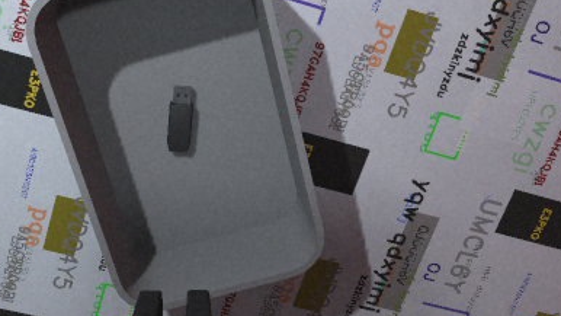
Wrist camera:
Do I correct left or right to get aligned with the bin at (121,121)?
It's left for the bin.

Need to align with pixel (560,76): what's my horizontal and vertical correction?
Translate 26.1cm to the right and 0.3cm up.

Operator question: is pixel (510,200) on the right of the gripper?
yep

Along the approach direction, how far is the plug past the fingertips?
24.1cm along the approach axis.

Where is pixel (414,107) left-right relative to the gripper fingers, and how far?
Around 15.7cm to the right.

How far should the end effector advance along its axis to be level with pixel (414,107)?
Pixel (414,107) is 26.2cm ahead.

